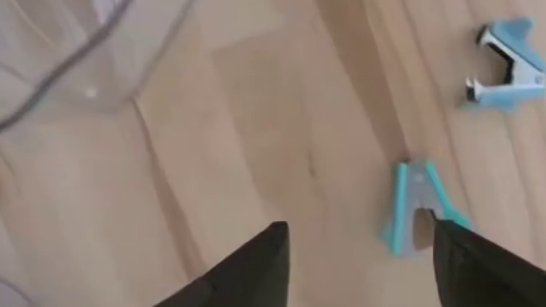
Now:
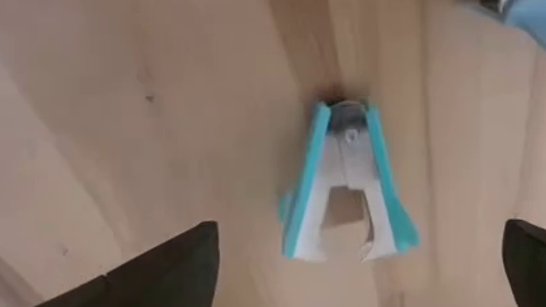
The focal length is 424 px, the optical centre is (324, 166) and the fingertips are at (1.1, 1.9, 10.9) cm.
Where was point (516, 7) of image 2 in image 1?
[483, 97]
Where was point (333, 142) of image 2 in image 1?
[411, 182]
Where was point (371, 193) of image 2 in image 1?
[437, 210]
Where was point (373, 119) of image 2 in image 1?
[429, 165]
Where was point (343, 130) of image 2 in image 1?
[415, 175]
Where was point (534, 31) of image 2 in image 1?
[498, 108]
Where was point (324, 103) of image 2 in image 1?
[402, 162]
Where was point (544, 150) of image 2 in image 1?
[534, 183]
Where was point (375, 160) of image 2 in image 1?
[435, 189]
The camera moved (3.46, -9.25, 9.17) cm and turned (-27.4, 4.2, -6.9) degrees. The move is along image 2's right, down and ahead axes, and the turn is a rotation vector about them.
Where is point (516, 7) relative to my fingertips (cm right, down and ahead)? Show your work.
Match in image 1: (483, 97)
Lens distortion: small
Without the rotation = (483, 97) rotated by (27.4, -4.2, 6.9) degrees = (499, -119)
Parallax in y = -119 − 7 = -126 px
Pixels from centre = -119 − 166 = -285 px
Depth = (focal length × move down − pixels from centre × move ahead) ÷ parallax = (424 × (-9.25) − (-285) × 9.17) ÷ (-126) = (-3922 − (-2613.45)) ÷ (-126) = -1308.55 ÷ (-126) = 10.4 cm
Right of the camera = (x − centre x) × depth ÷ focal length = (516 − 324) × 10.4 ÷ 424 = 4.7 cm
Down from the camera = (y − centre y) × depth ÷ focal length = (7 − 166) × 10.4 ÷ 424 = -3.9 cm
From the fingertips = (right, down, depth) − fingertips = (4.7, -3.9, 10.4) − (1.1, 1.9, 10.9) = (3.6, -5.8, -0.5) cm
If I closed now, would that point be between the fingertips? no
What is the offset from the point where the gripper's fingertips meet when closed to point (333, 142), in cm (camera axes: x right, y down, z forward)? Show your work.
Match in image 1: (411, 182)
Lens distortion: small
Without the rotation = (411, 182) rotated by (27.4, -4.2, 6.9) degrees = (396, -22)
Parallax in y = -22 − 142 = -164 px
Pixels from centre = -22 − 166 = -188 px
Depth = (focal length × move down − pixels from centre × move ahead) ÷ parallax = (424 × (-9.25) − (-188) × 9.17) ÷ (-164) = (-3922 − (-1723.96)) ÷ (-164) = -2198.04 ÷ (-164) = 13.4 cm
Right of the camera = (x − centre x) × depth ÷ focal length = (333 − 324) × 13.4 ÷ 424 = 0.3 cm
Down from the camera = (y − centre y) × depth ÷ focal length = (142 − 166) × 13.4 ÷ 424 = -0.8 cm
From the fingertips = (right, down, depth) − fingertips = (0.3, -0.8, 13.4) − (1.1, 1.9, 10.9) = (-0.8, -2.7, 2.5) cm
If I closed now, would that point be between the fingertips? no
